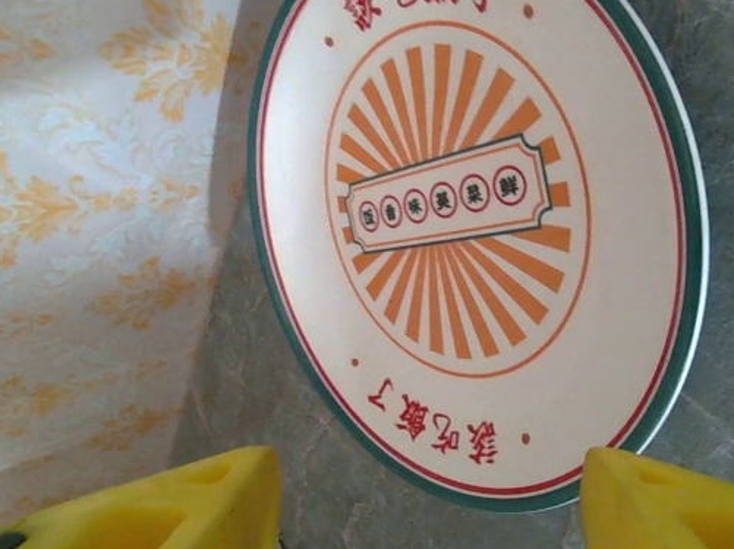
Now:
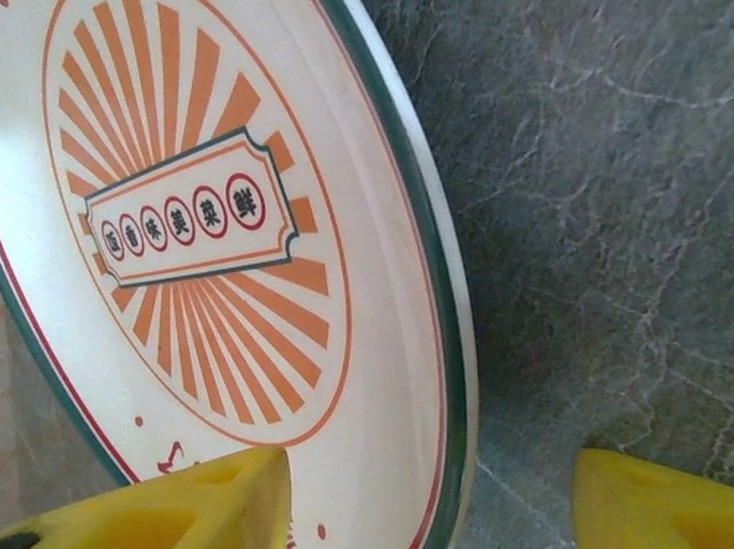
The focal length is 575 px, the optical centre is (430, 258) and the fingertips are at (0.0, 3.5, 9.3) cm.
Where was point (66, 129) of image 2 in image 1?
[349, 133]
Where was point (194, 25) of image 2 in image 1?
[495, 65]
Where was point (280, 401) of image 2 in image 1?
[502, 338]
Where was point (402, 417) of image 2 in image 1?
[619, 339]
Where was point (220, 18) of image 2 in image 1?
[521, 61]
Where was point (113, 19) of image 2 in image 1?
[421, 59]
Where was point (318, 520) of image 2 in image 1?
[524, 430]
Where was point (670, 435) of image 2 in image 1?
out of view
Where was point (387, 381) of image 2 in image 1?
[610, 313]
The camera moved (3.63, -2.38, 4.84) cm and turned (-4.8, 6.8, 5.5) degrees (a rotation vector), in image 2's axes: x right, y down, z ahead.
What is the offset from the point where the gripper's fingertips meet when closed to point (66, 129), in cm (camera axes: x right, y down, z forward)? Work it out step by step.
Match in image 1: (349, 133)
Lens distortion: small
Without the rotation = (349, 133) rotated by (4.8, -6.8, -5.5) degrees = (261, 90)
Parallax in x = 261 − 66 = 195 px
Pixels from centre = 261 − 430 = -169 px
Depth = (focal length × move right − pixels from centre × move ahead) / parallax = (575 × 3.63 − (-169) × 4.84) / 195 = (2087.25 − (-817.96)) / 195 = 2905.21 / 195 = 14.9 cm
Right of the camera ≈ -9.6 cm
Down from the camera ≈ -3.4 cm
From the fingertips = (right, down, depth) − fingertips = (-9.6, -3.4, 14.9) − (0.0, 3.5, 9.3) = (-9.6, -6.9, 5.6) cm
Between the fingers? no
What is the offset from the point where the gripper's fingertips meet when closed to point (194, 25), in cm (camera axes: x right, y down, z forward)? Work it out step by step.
Match in image 1: (495, 65)
Lens distortion: small
Without the rotation = (495, 65) rotated by (4.8, -6.8, -5.5) degrees = (406, 9)
Parallax in x = 406 − 194 = 212 px
Pixels from centre = 406 − 430 = -24 px
Depth = (focal length × move right − pixels from centre × move ahead) / parallax = (575 × 3.63 − (-24) × 4.84) / 212 = (2087.25 − (-116.16)) / 212 = 2203.41 / 212 = 10.4 cm
Right of the camera = (x − centre x) × depth / focal length = (194 − 430) × 10.4 / 575 = -4.3 cm
Down from the camera = (y − centre y) × depth / focal length = (25 − 258) × 10.4 / 575 = -4.2 cm
From the fingertips = (right, down, depth) − fingertips = (-4.3, -4.2, 10.4) − (0.0, 3.5, 9.3) = (-4.3, -7.7, 1.1) cm
Between the fingers? no
